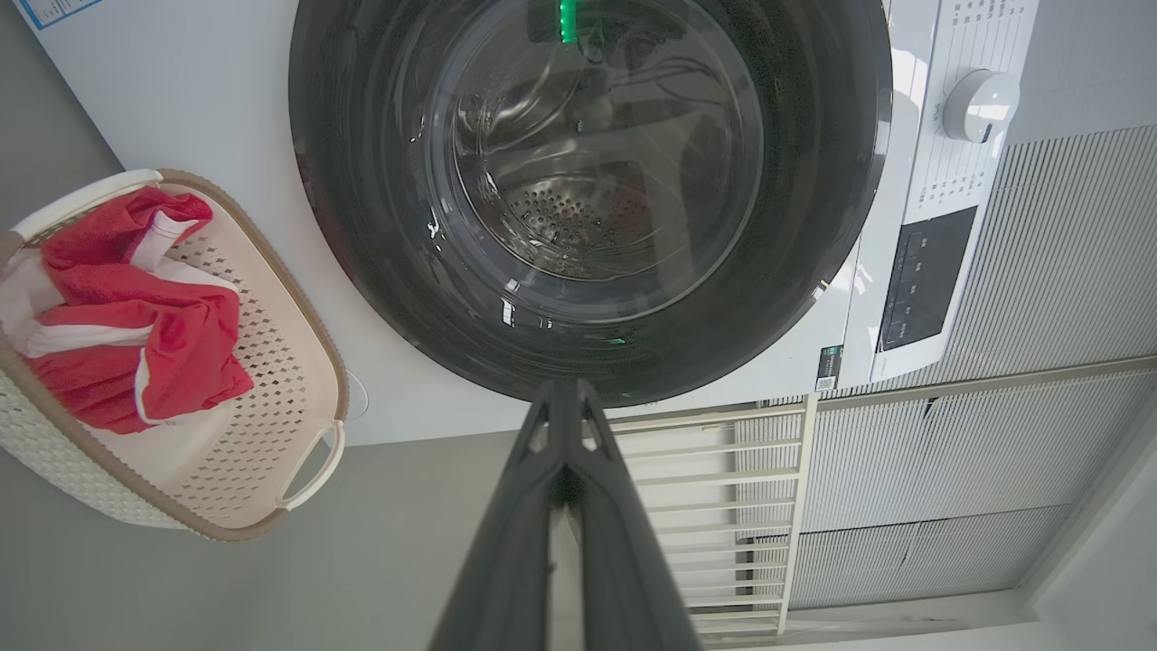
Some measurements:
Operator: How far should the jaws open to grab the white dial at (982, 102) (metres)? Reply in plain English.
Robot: Edge to edge, the white dial at (982, 102) spans 0.048 metres.
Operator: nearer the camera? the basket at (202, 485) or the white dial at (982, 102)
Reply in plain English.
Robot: Between the basket at (202, 485) and the white dial at (982, 102), the lens is nearest to the white dial.
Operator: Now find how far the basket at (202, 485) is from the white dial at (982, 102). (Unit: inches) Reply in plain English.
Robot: Straight-line distance, the white dial at (982, 102) to the basket at (202, 485): 30.6 inches.
